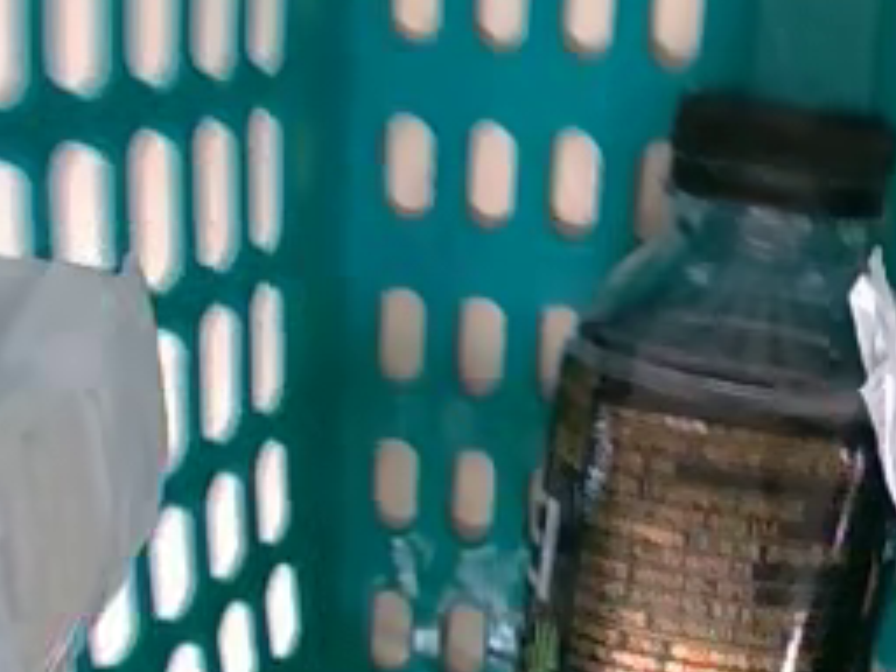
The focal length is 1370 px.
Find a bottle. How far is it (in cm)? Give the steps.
Position in the image: (712, 523)
Opposite edges: (532, 514), (884, 572)
Apparent span = √((884 − 532)² + (572 − 514)²) = 357 px
True span ≈ 6.2 cm
Depth = focal length × true span / apparent span = 1370 × 6.2 / 357 = 23.8 cm
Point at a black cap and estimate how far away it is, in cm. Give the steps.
Position in the image: (750, 148)
Opposite edges: (672, 138), (890, 170)
Apparent span = √((890 − 672)² + (170 − 138)²) = 220 px
True span ≈ 3.8 cm
Depth = focal length × true span / apparent span = 1370 × 3.8 / 220 = 23.7 cm
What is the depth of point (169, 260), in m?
0.235
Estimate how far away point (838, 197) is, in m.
0.232
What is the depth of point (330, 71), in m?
0.280
